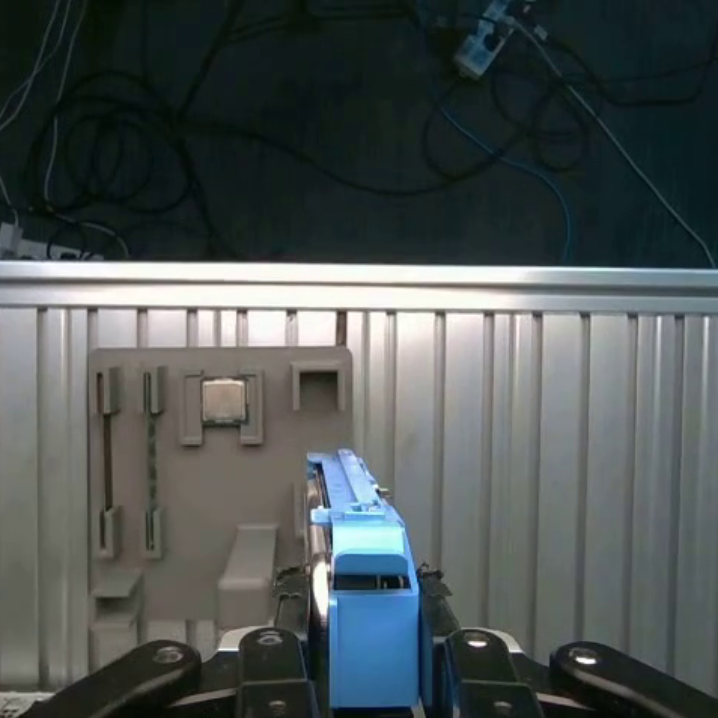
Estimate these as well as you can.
If the image were flipped so that left becomes right, which side of the disk would the square chip near (225,402) be on, left or right?
=> Right
After a left-right flip of the image, is the disk to the left or right of the square chip near (225,402)?
=> Left
Which way should the camera pan to push the grey parts tray near (178,511) further from the centre of the view, left or right?
=> Right
First claim: the disk is not nearer the camera than the square chip near (225,402). Second claim: the square chip near (225,402) is not nearer the camera than the disk. Which is mistaken, the first claim or the second claim?
=> The first claim
Which border of the image, left or right, is farther from the grey parts tray near (178,511)?
=> Right
If a photographer sorted just the disk and the square chip near (225,402) into near and far layers, would the square chip near (225,402) go in the foreground or the background?
=> The background
